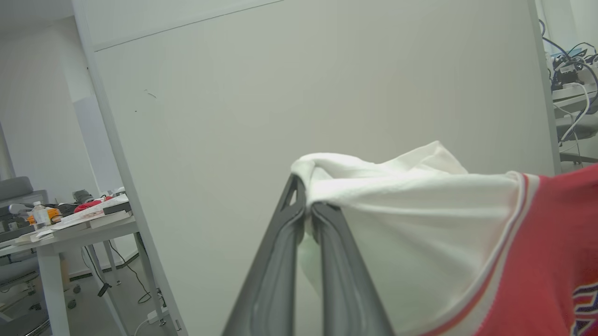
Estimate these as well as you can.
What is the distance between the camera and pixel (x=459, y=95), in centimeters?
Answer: ~59.8 cm.
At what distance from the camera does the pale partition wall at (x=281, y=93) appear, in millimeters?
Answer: ~584 mm.
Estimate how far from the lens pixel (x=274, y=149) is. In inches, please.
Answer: ~23.5 in.
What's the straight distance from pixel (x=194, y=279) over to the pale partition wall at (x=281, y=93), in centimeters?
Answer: ~56.2 cm.
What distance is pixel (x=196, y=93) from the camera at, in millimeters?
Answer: ~579 mm.
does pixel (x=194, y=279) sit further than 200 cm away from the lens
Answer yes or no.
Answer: No.
